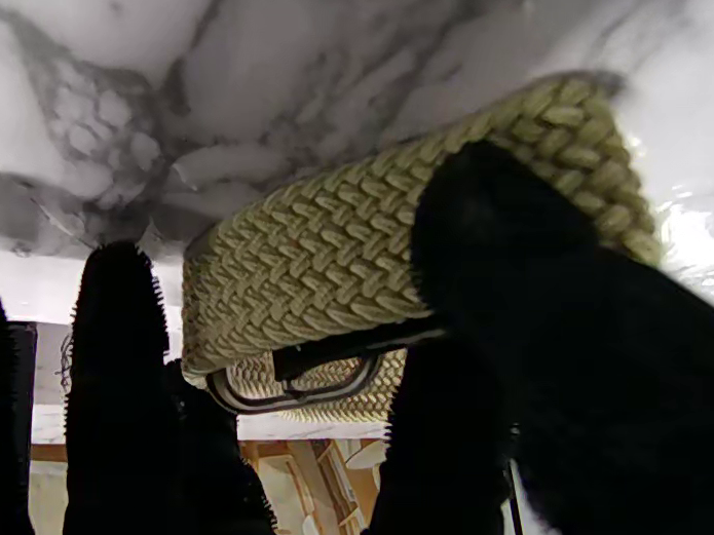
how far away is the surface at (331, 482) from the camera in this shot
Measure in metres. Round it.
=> 1.00 metres
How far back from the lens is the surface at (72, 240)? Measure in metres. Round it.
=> 0.12 metres
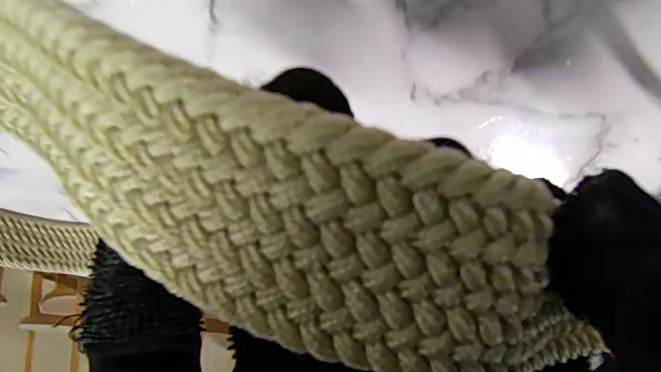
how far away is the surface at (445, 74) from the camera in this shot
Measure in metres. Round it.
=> 0.17 metres
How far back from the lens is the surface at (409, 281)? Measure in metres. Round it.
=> 0.08 metres
